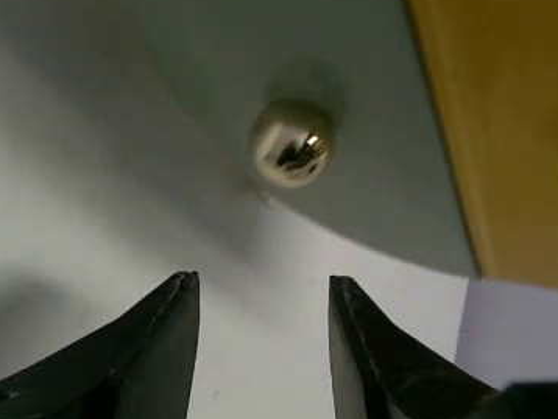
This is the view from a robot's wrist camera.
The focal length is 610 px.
Could you check if pixel (457, 231) is closer to the camera than 450 mm? Return JSON. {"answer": true}
distance from camera to pixel (524, 239) (mm)? Return JSON. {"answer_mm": 184}
Need to know the nearer one: pixel (247, 218) or pixel (432, 382). Return JSON. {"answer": "pixel (432, 382)"}
Which of pixel (106, 363) and pixel (175, 405) is the camera farther from? Return JSON. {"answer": "pixel (175, 405)"}
How far does the camera sit from pixel (117, 142) (mm)? Return JSON. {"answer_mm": 190}
